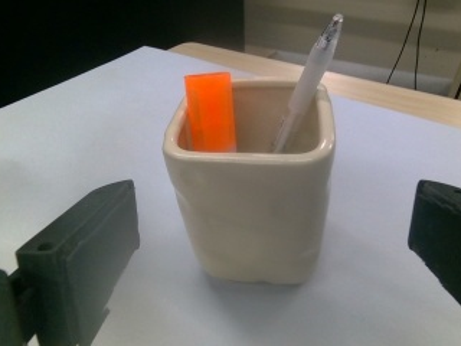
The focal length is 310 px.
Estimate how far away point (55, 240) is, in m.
0.064
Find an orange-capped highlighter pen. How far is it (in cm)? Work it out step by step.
Location: (209, 85)
Edges: (187, 115), (232, 111)
Span in the image = √((232 − 187)² + (115 − 111)²) = 45 px
Real span ≈ 2.3 cm
Distance from the camera = focal length × real span ÷ span in the image = 310 × 2.3 ÷ 45 = 15.8 cm
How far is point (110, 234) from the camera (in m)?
0.077
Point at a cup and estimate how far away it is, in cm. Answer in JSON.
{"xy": [251, 191], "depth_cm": 14.0}
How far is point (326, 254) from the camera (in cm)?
21.8
